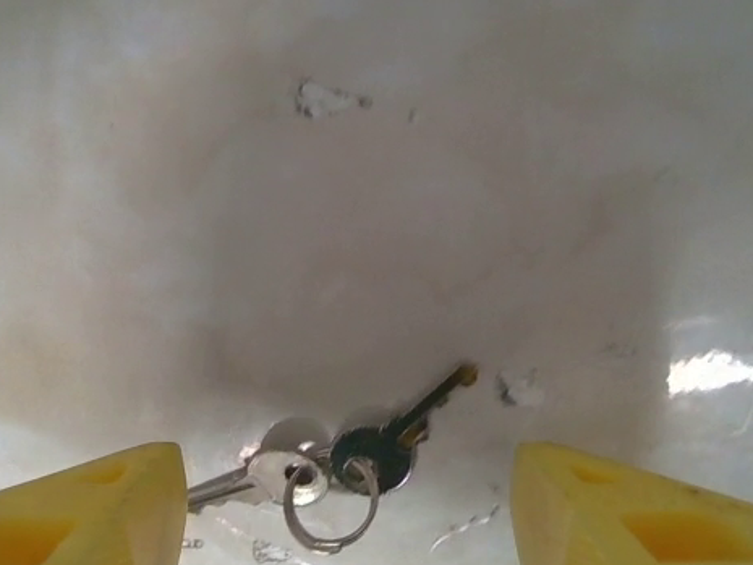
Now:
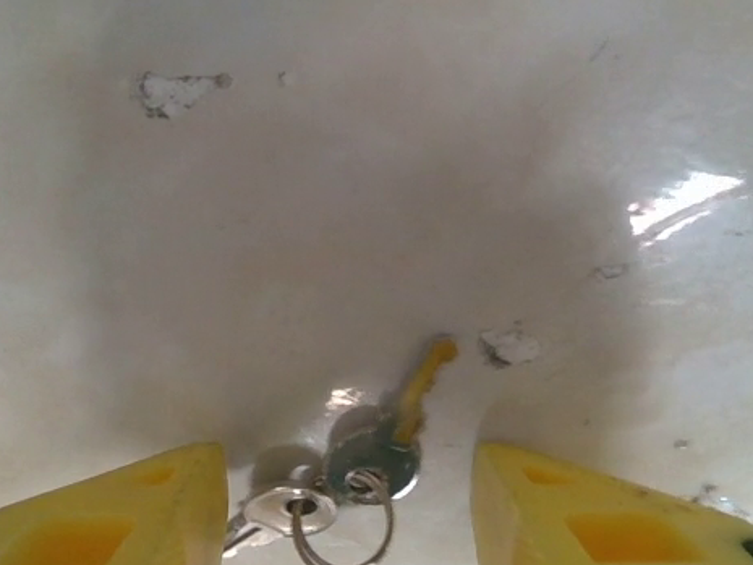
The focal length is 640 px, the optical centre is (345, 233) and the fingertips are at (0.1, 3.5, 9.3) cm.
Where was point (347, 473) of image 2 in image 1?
[348, 458]
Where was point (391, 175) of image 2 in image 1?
[471, 218]
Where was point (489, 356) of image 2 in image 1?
[501, 393]
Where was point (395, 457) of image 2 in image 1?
[394, 457]
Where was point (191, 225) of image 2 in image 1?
[298, 207]
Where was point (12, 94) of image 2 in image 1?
[197, 61]
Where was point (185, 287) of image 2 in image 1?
[273, 257]
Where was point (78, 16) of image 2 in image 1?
[274, 22]
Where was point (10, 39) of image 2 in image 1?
[214, 22]
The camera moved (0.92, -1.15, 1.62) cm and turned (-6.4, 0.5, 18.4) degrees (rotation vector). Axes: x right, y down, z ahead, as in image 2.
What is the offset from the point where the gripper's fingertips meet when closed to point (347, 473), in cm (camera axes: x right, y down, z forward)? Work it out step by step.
Match in image 1: (348, 458)
Lens distortion: small
With the camera's turn undone = (348, 458) rotated by (6.4, -0.5, -18.4) degrees = (400, 370)
Parallax in y = 370 - 473 = -103 px
Pixels from centre = 370 - 233 = 137 px
Depth = (focal length * move down - pixels from centre * move ahead) / parallax = (640 * (-1.15) - 137 * 1.62) / (-103) = (-736 - 221.94) / (-103) = -957.94 / (-103) = 9.3 cm
Right of the camera = (x - centre x) * depth / focal length = (347 - 345) * 9.3 / 640 = 0.0 cm
Down from the camera = (y - centre y) * depth / focal length = (473 - 233) * 9.3 / 640 = 3.5 cm
From the fingertips = (right, down, depth) - fingertips = (0.0, 3.5, 9.3) - (0.1, 3.5, 9.3) = (-0.1, 0.0, 0.0) cm
Would the fingertips close on that exact spot? yes
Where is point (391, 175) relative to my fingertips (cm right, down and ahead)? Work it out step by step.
Match in image 1: (471, 218)
Lens distortion: small
With the camera's turn undone = (471, 218) rotated by (6.4, -0.5, -18.4) degrees = (444, 109)
Parallax in y = 109 - 175 = -66 px
Pixels from centre = 109 - 233 = -124 px
Depth = (focal length * move down - pixels from centre * move ahead) / parallax = (640 * (-1.15) - (-124) * 1.62) / (-66) = (-736 - (-200.88)) / (-66) = -535.12 / (-66) = 8.1 cm
Right of the camera = (x - centre x) * depth / focal length = (391 - 345) * 8.1 / 640 = 0.6 cm
Down from the camera = (y - centre y) * depth / focal length = (175 - 233) * 8.1 / 640 = -0.7 cm
From the fingertips = (right, down, depth) - fingertips = (0.6, -0.7, 8.1) - (0.1, 3.5, 9.3) = (0.5, -4.2, -1.2) cm
Would the fingertips close on that exact spot? no
